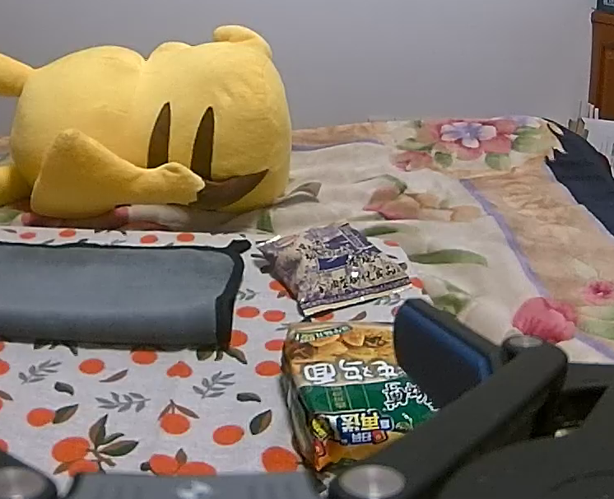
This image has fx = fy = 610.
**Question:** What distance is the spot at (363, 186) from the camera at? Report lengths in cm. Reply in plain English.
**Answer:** Along the camera's viewing axis, the spot at (363, 186) is 90 cm out.

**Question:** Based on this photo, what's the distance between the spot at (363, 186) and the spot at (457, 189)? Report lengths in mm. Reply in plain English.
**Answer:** The spot at (457, 189) lies at a distance from the spot at (363, 186) of about 147 mm.

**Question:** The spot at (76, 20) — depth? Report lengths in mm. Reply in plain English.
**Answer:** Looking through the camera, the spot at (76, 20) is about 1681 mm away.

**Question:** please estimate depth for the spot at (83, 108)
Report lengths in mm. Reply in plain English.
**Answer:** From the lens, the spot at (83, 108) is about 725 mm away.

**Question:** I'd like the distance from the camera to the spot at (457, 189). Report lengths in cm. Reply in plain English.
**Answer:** Measured from the camera, the spot at (457, 189) is 91 cm away.

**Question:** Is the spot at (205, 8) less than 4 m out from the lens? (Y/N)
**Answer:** Y

